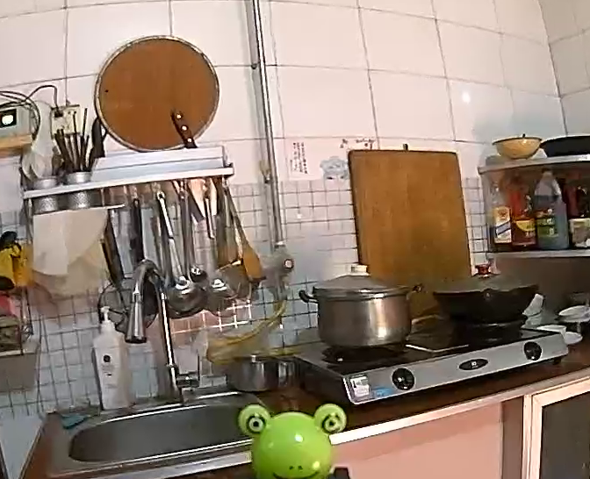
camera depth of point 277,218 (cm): 163
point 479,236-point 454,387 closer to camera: point 454,387
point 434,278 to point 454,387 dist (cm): 60
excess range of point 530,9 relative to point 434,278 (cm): 33
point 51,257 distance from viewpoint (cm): 128
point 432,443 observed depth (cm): 121
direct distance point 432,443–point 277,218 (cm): 79
